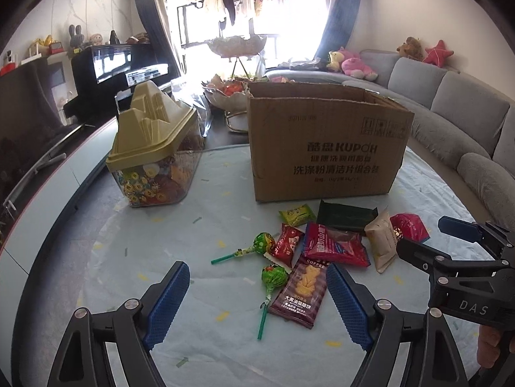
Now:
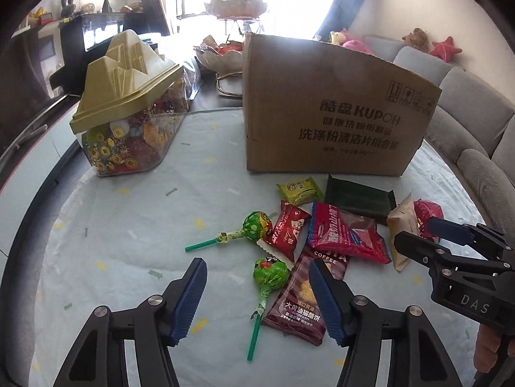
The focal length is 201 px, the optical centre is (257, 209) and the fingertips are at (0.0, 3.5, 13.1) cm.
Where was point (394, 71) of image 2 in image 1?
[365, 110]
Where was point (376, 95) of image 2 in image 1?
[352, 132]
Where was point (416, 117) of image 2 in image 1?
[392, 143]
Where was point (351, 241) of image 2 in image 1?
[335, 251]
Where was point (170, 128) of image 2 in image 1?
[191, 166]
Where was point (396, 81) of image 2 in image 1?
[368, 117]
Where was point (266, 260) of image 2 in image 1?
[269, 266]
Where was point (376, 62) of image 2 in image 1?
[350, 105]
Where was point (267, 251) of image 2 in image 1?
[271, 260]
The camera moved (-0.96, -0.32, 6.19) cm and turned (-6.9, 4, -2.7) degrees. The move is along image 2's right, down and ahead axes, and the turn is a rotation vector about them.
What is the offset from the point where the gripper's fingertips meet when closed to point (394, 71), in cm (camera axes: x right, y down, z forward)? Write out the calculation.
Same point in image 1: (365, 110)
Lens distortion: too large to triangulate
Depth ~ 12.6 cm
Right of the camera ~ 13.4 cm
Down from the camera ~ -13.5 cm
Offset = (right, down, depth) - fingertips = (13.4, -13.5, 12.6) - (0.0, 3.5, 13.1) = (13.4, -17.0, -0.5) cm
Would the fingertips close on that exact spot? no
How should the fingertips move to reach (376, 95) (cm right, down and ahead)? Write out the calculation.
Same point in image 1: (352, 132)
Lens distortion: too large to triangulate
Depth ~ 15.0 cm
Right of the camera ~ 11.8 cm
Down from the camera ~ -11.3 cm
Offset = (right, down, depth) - fingertips = (11.8, -11.3, 15.0) - (0.0, 3.5, 13.1) = (11.8, -14.8, 1.9) cm
Would the fingertips close on that exact spot? no
